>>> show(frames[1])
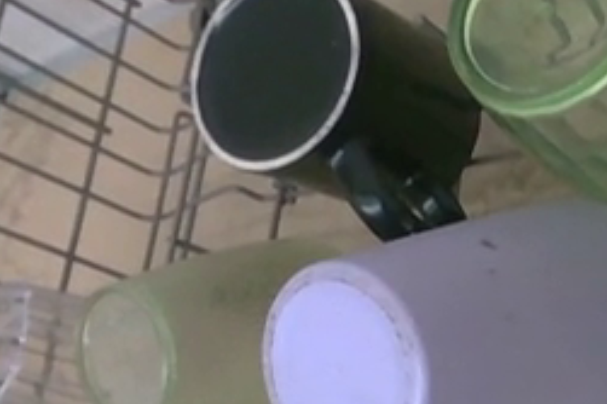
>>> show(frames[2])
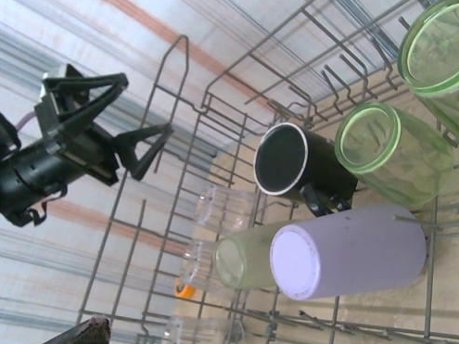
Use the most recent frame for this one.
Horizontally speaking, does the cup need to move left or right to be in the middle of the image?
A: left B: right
A

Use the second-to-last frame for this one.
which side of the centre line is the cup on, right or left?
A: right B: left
A

